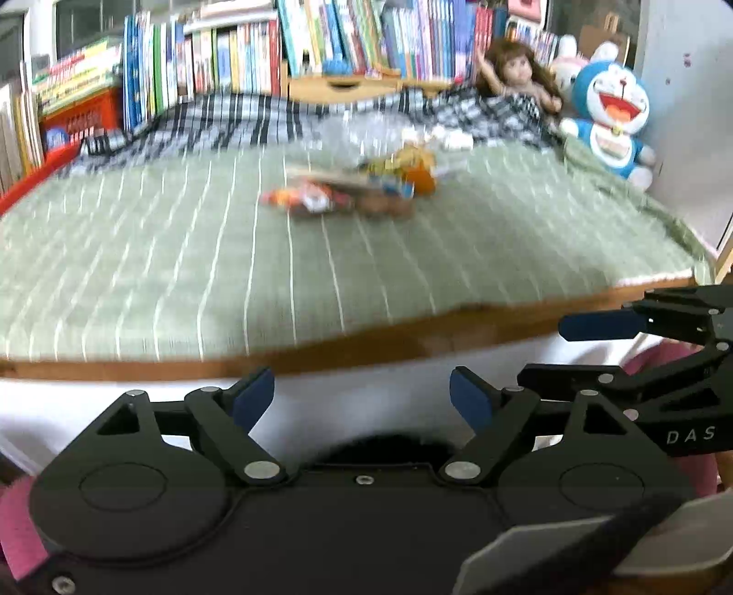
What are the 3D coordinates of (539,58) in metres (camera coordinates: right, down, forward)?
(0.429, -0.562, 0.613)

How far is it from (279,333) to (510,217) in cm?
25.5

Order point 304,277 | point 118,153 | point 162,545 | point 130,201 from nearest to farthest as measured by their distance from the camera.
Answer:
point 162,545
point 304,277
point 130,201
point 118,153

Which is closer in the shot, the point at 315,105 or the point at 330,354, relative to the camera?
the point at 330,354

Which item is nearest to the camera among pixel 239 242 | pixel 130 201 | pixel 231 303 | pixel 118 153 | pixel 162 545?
pixel 162 545

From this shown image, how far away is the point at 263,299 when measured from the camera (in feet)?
0.693

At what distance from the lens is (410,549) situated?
0.040 meters

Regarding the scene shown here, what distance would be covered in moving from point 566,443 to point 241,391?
3.84 inches

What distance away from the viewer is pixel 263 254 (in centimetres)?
25.0

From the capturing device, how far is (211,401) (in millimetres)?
87

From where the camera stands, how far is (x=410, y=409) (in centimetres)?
37.6

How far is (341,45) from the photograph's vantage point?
2.079 feet

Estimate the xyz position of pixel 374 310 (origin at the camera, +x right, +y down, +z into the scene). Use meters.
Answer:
(0.006, 0.013, 0.213)

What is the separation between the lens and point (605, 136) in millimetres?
475

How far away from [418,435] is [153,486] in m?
0.410

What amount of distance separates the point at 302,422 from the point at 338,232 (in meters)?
0.212

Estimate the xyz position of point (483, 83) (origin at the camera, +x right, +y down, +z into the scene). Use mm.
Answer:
(267, -460, 633)

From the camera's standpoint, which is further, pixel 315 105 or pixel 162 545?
pixel 315 105

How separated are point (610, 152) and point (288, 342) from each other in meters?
0.649

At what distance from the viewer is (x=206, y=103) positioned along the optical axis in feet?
1.897

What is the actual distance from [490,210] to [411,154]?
0.101m

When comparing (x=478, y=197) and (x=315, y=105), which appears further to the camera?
(x=315, y=105)

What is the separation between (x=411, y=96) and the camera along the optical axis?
669 mm
